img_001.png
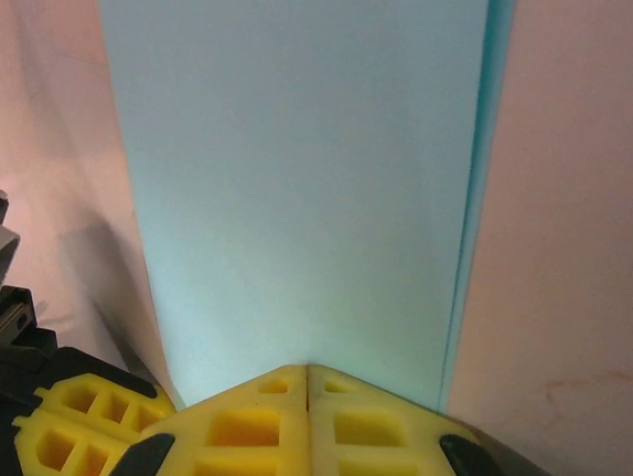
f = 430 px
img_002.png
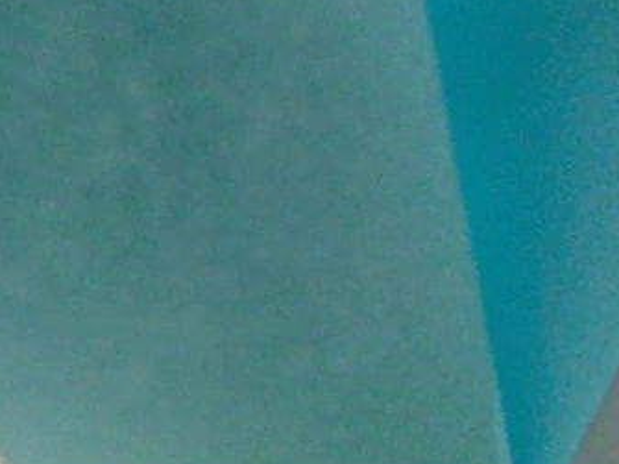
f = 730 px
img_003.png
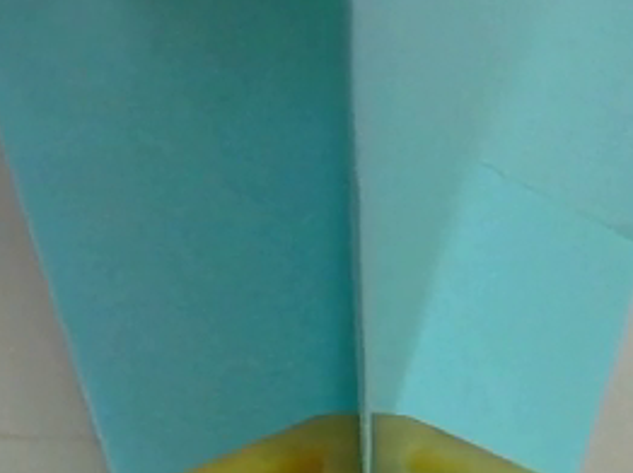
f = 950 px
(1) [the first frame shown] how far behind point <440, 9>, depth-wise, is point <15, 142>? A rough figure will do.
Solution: Roughly 16 centimeters.
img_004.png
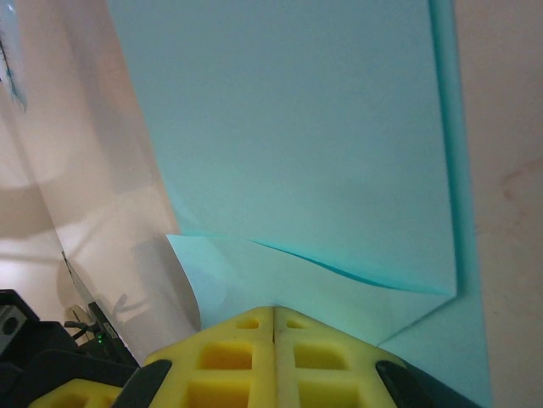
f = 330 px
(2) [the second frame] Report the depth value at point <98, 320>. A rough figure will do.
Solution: Roughly 6 centimeters.
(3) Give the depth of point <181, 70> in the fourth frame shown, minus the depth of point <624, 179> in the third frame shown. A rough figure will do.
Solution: -3 centimeters.
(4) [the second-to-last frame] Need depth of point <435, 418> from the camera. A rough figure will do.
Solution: Roughly 11 centimeters.
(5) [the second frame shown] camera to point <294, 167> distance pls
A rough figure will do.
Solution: Roughly 5 centimeters.
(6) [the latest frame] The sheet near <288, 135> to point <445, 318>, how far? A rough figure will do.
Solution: Roughly 4 centimeters.
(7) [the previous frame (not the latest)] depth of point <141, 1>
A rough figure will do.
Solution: Roughly 12 centimeters.
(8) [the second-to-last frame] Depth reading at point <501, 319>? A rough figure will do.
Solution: Roughly 12 centimeters.
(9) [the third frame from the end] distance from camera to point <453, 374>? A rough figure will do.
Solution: Roughly 6 centimeters.
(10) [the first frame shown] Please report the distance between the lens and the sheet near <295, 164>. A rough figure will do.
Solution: Roughly 8 centimeters.
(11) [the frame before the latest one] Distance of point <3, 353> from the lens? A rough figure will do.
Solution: Roughly 11 centimeters.
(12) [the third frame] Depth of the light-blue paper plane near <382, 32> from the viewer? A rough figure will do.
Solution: Roughly 12 centimeters.
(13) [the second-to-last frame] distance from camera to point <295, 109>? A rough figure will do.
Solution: Roughly 12 centimeters.
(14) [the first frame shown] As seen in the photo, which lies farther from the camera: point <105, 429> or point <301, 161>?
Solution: Point <105, 429>.
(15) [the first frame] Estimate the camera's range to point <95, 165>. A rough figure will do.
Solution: Roughly 15 centimeters.
